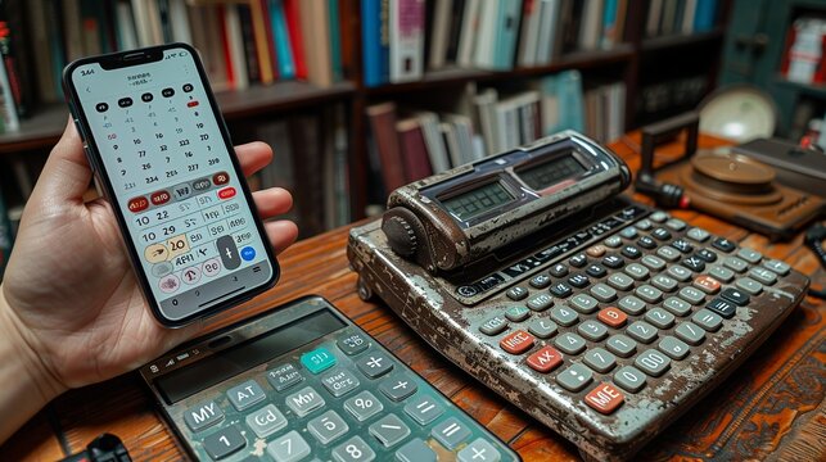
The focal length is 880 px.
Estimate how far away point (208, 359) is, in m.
0.494
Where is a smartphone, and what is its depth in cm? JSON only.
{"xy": [171, 180], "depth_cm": 50.2}
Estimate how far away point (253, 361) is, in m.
0.495
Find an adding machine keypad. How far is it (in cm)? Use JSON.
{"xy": [627, 307], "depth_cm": 51.1}
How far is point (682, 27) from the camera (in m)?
1.575
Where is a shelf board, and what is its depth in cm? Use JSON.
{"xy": [506, 75], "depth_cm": 121.4}
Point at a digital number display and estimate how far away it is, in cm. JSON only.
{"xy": [477, 200], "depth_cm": 54.7}
